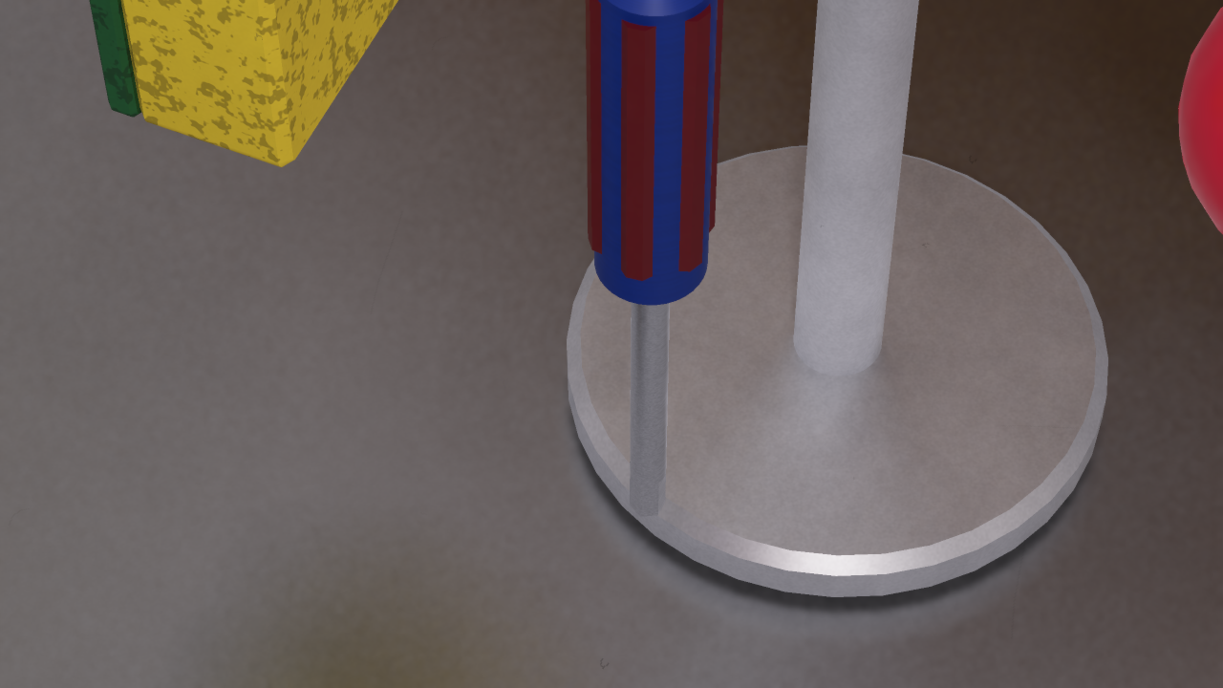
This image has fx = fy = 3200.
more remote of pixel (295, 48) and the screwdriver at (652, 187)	Pixel (295, 48)
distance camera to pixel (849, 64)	60.5 cm
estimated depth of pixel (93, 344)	70.5 cm
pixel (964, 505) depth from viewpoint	66.2 cm
